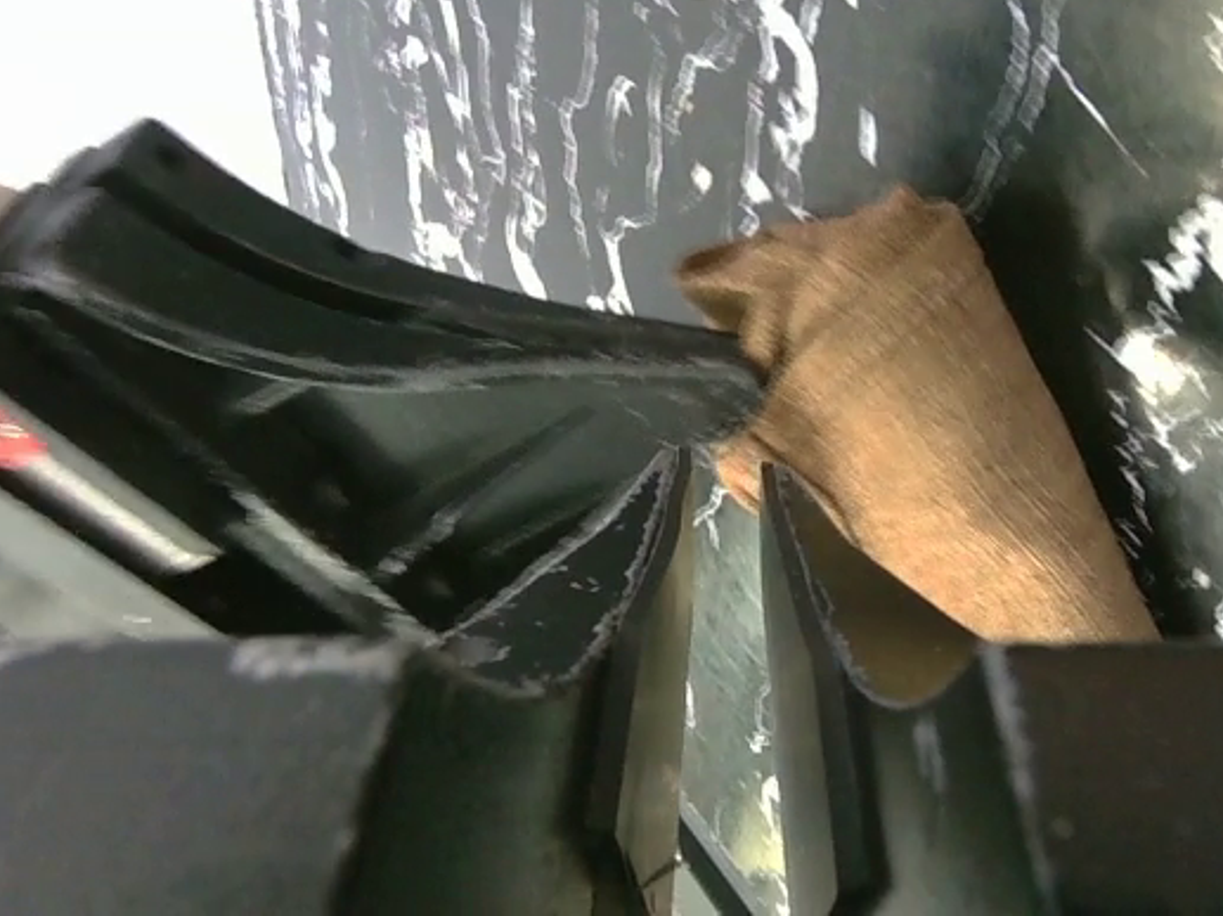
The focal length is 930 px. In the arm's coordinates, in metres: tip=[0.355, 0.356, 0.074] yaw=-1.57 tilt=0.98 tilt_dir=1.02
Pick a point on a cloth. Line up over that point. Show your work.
Cloth: pixel (911, 408)
Spot straight below the gripper: (869, 415)
Error right in the image ~ 0.007 m
Error up in the image ~ 0.004 m
Image right, in the arm's axes = (cos(yaw), sin(yaw)) = (cos(-1.57), sin(-1.57)) = (0.001, -1.000)
Image up, in the arm's axes = (-sin(yaw), cos(yaw)) = (1.000, 0.001)
Move = error right * image right + error up * image up = 0.007 * (0.001, -1.000) + 0.004 * (1.000, 0.001) = (0.004, -0.007) m
Target = tip + move = (0.355, 0.356) + (0.004, -0.007) = (0.359, 0.349) m
Distance to move = sqrt(0.004**2 + (-0.007)**2) = 0.008 m
Lined up already (within 0.02 m)? 0.008 < 0.02, so yes
